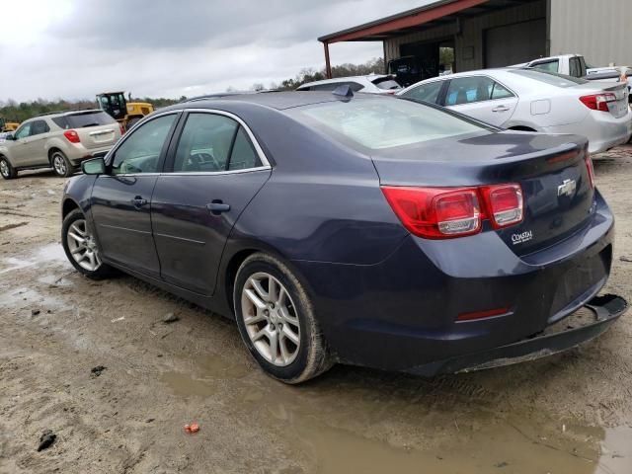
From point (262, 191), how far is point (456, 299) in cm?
117

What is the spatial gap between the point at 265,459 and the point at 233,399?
55cm

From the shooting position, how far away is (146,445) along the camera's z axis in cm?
259

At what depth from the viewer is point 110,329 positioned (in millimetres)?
3977

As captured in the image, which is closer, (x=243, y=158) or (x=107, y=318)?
(x=243, y=158)

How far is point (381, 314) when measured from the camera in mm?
2426

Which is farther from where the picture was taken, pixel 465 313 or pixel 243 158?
pixel 243 158

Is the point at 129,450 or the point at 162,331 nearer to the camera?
the point at 129,450

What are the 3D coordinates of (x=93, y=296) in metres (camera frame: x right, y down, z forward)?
(-1.88, 0.51, 4.68)

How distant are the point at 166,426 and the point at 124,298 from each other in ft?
6.69

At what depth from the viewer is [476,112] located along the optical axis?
7.79m

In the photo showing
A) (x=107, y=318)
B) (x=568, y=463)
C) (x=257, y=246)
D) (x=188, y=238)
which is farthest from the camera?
(x=107, y=318)

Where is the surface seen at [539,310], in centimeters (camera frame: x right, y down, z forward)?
(96, 32, 238)

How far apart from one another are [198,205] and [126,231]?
1082 mm

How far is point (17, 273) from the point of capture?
5688mm

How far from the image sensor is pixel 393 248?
91.4 inches

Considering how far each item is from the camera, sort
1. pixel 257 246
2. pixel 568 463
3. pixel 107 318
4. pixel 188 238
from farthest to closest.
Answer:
pixel 107 318 > pixel 188 238 > pixel 257 246 > pixel 568 463

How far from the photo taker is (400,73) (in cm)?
2431

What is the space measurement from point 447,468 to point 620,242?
10.8ft

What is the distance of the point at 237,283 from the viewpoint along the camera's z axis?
10.1ft

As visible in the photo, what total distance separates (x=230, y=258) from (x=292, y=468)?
1.17 metres

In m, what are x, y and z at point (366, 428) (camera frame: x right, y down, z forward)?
(0.24, 0.90, 2.59)

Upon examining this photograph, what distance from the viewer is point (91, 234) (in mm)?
4715
